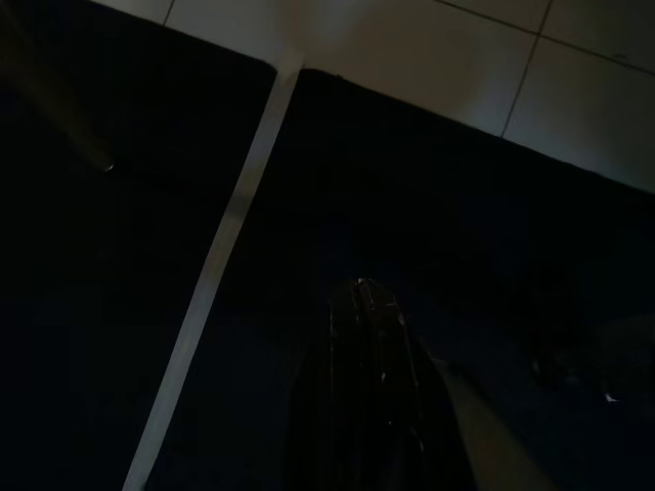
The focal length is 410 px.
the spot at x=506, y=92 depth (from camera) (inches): 26.3
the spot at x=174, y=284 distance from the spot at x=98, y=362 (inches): 6.6
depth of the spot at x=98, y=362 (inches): 24.7
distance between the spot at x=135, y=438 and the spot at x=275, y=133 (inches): 20.4
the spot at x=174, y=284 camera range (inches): 25.0
